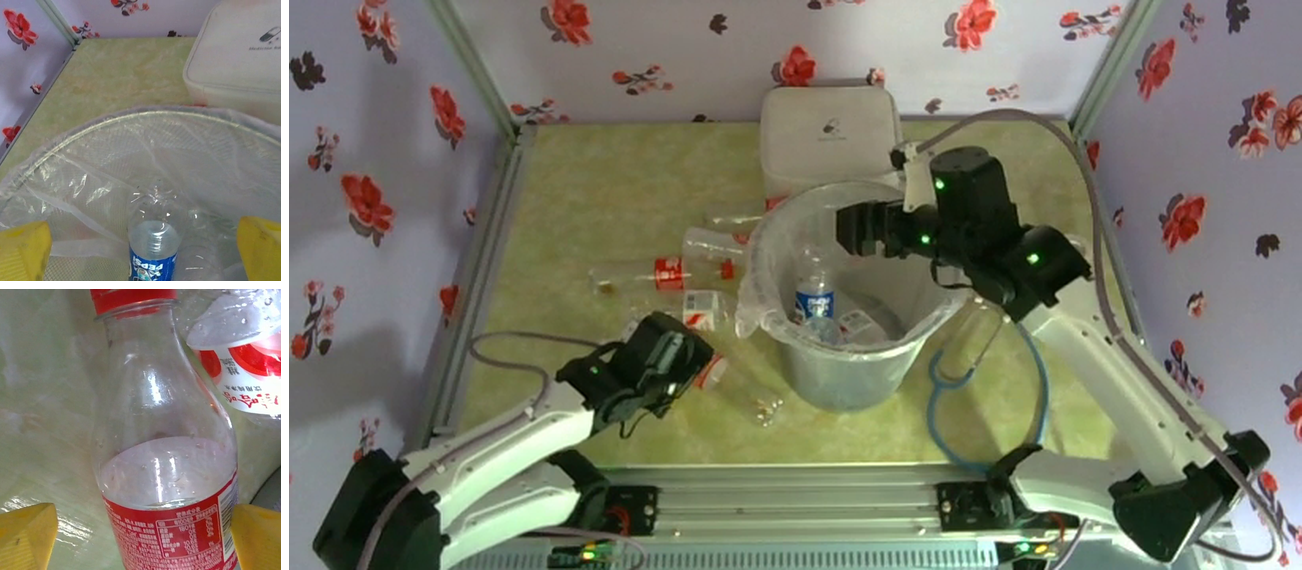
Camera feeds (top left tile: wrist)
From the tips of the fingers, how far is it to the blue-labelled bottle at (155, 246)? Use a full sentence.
The Euclidean distance from the gripper fingertips to the blue-labelled bottle at (155, 246) is 16.7 cm.
